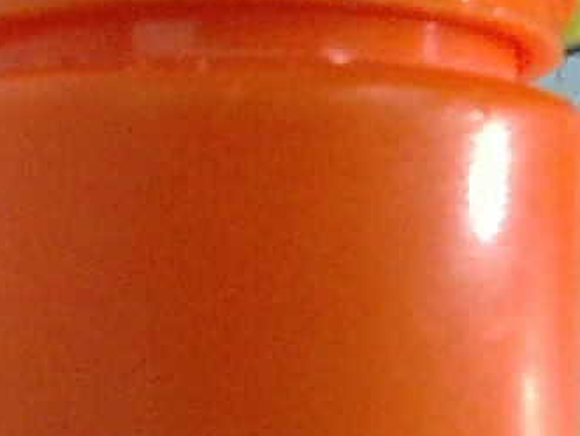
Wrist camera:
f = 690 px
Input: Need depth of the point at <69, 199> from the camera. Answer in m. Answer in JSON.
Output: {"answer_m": 0.047}
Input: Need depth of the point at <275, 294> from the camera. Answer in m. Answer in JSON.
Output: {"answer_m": 0.047}
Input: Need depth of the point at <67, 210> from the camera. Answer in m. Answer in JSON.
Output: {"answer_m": 0.047}
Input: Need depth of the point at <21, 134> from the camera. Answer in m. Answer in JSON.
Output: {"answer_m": 0.048}
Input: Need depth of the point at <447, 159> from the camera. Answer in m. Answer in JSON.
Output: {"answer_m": 0.050}
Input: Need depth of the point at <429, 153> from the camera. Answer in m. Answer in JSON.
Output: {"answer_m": 0.049}
